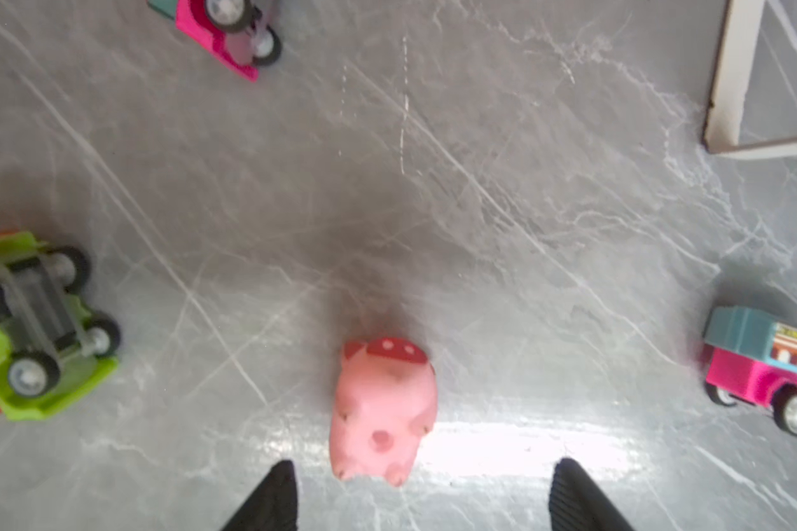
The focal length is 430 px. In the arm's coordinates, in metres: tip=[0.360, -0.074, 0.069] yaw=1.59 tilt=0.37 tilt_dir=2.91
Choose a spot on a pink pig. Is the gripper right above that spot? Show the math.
Pink pig: pixel (385, 411)
Going straight down, the gripper lands at: (413, 417)
Offset right in the picture ≈ -0.008 m
Offset up in the picture ≈ 0.003 m
Picture right, in the arm's axes = (cos(yaw), sin(yaw)) = (cos(1.59), sin(1.59)) = (-0.019, 1.000)
Picture up, in the arm's axes = (-sin(yaw), cos(yaw)) = (-1.000, -0.019)
Move = offset right × picture right + offset up × picture up = -0.008 × (-0.019, 1.000) + 0.003 × (-1.000, -0.019) = (-0.003, -0.008) m
Target = tip + move = (0.360, -0.074) + (-0.003, -0.008) = (0.357, -0.082) m
Length of the move = √((-0.003)² + (-0.008)²) = 0.009 m
Lined up (within 0.02 m)? 0.009 < 0.02, so yes
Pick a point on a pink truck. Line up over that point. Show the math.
Pink truck: pixel (780, 365)
Going straight down, the gripper lands at: (413, 417)
Offset right in the picture ≈ 0.118 m
Offset up in the picture ≈ 0.009 m
Picture right, in the arm's axes = (cos(yaw), sin(yaw)) = (cos(1.59), sin(1.59)) = (-0.019, 1.000)
Picture up, in the arm's axes = (-sin(yaw), cos(yaw)) = (-1.000, -0.019)
Move = offset right × picture right + offset up × picture up = 0.118 × (-0.019, 1.000) + 0.009 × (-1.000, -0.019) = (-0.011, 0.118) m
Target = tip + move = (0.360, -0.074) + (-0.011, 0.118) = (0.349, 0.044) m
Length of the move = √((-0.011)² + 0.118²) = 0.119 m
Lined up already (within 0.02 m)? 0.119 ≥ 0.02, so no
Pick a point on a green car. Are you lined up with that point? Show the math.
Green car: pixel (7, 281)
Going straight down, the gripper lands at: (413, 417)
Offset right in the picture ≈ -0.105 m
Offset up in the picture ≈ 0.040 m
Picture right, in the arm's axes = (cos(yaw), sin(yaw)) = (cos(1.59), sin(1.59)) = (-0.019, 1.000)
Picture up, in the arm's axes = (-sin(yaw), cos(yaw)) = (-1.000, -0.019)
Move = offset right × picture right + offset up × picture up = -0.105 × (-0.019, 1.000) + 0.040 × (-1.000, -0.019) = (-0.038, -0.106) m
Target = tip + move = (0.360, -0.074) + (-0.038, -0.106) = (0.322, -0.180) m
Length of the move = √((-0.038)² + (-0.106)²) = 0.113 m
Lined up (within 0.02 m)? 0.113 ≥ 0.02, so no
